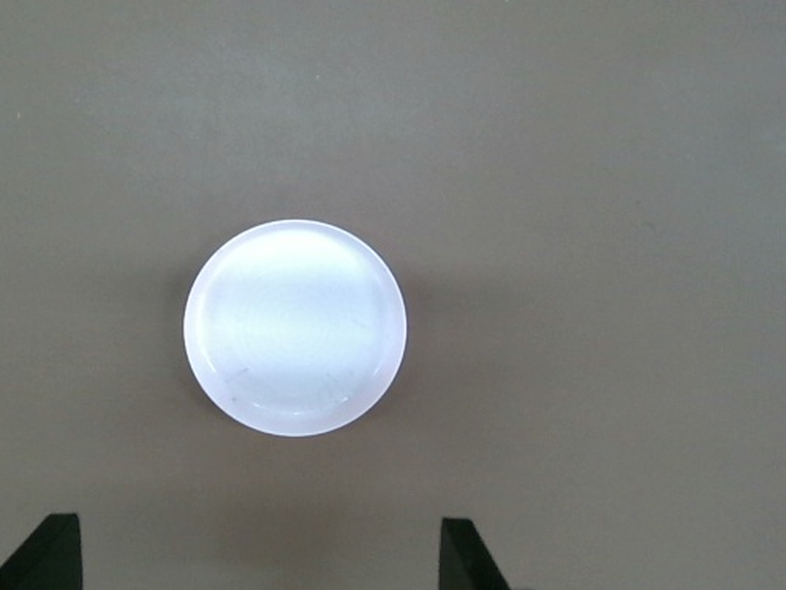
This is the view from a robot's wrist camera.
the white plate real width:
185 mm.
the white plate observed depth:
526 mm.
